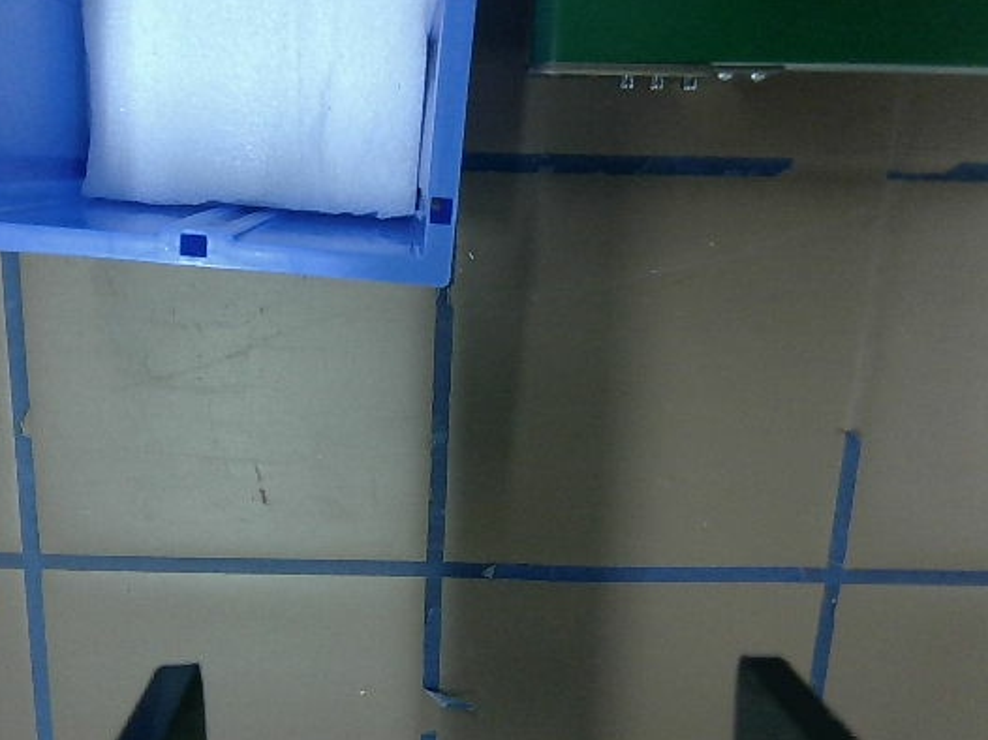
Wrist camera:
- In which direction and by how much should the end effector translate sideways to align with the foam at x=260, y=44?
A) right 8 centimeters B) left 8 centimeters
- B)
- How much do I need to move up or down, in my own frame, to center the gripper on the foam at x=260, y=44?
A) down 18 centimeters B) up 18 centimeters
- B)
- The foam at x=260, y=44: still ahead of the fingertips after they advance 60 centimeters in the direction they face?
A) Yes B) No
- B)
